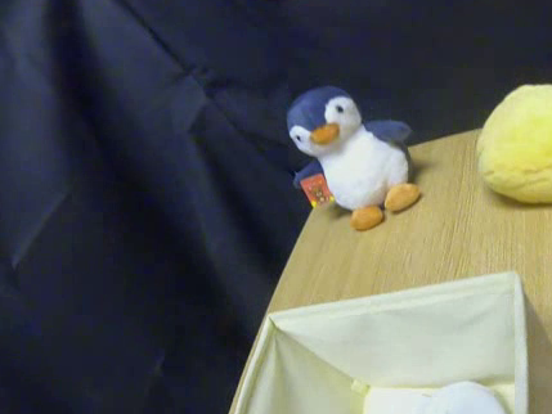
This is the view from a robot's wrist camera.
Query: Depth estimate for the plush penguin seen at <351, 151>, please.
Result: The depth is 54.4 cm.
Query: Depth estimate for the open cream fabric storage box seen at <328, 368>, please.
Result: The depth is 31.3 cm.
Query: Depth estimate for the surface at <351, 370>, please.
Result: The depth is 31.4 cm.
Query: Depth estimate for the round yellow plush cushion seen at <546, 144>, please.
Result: The depth is 35.2 cm.
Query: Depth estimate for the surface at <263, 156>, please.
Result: The depth is 100.4 cm.
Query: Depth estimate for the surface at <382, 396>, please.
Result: The depth is 31.6 cm.
